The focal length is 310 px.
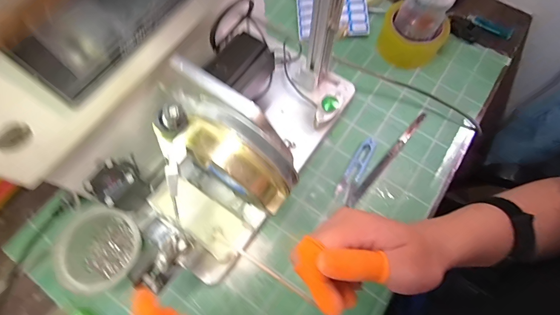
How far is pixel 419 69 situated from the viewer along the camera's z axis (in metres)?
0.492

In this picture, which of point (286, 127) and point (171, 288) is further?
point (286, 127)

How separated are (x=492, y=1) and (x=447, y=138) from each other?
0.935ft

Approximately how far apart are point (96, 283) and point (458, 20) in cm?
65.7

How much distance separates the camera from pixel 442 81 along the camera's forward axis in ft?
1.616

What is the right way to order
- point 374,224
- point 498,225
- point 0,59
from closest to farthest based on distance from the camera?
point 0,59
point 374,224
point 498,225

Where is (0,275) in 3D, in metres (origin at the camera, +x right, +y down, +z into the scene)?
(-0.366, 0.155, 0.404)

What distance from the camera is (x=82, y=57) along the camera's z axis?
21.2 cm

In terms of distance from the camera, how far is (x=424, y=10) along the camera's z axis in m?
0.413

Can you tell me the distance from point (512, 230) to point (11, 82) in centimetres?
41.6

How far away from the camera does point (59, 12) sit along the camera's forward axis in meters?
0.186

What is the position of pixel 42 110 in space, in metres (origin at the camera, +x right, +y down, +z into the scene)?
(-0.166, -0.033, 0.216)

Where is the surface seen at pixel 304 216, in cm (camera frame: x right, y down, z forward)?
(3.4, 8.1, 42.5)

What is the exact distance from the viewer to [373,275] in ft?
0.697

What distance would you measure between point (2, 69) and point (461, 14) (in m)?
0.618

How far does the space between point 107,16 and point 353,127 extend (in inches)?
13.81

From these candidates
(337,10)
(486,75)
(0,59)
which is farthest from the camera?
(486,75)

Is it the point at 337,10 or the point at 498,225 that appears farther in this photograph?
the point at 337,10

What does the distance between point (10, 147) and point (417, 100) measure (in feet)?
1.614

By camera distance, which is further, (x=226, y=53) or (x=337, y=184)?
(x=337, y=184)

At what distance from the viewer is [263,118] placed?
250 mm

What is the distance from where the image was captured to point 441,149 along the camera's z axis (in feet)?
1.498

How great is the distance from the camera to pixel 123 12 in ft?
0.724
